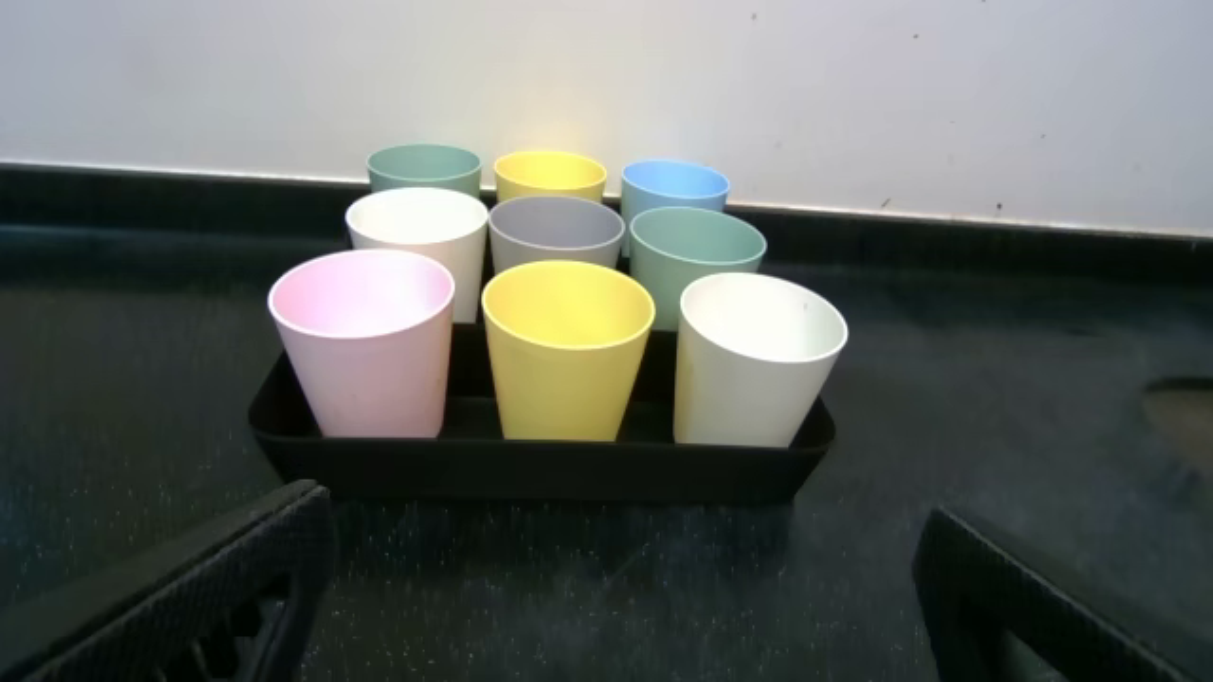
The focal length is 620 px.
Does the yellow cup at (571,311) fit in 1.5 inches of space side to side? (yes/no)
no
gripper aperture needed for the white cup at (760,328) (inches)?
2.6
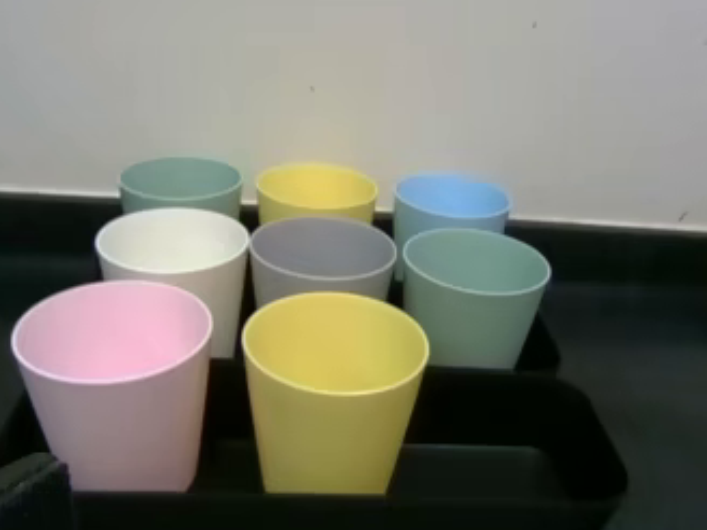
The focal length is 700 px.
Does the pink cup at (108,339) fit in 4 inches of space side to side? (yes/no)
yes
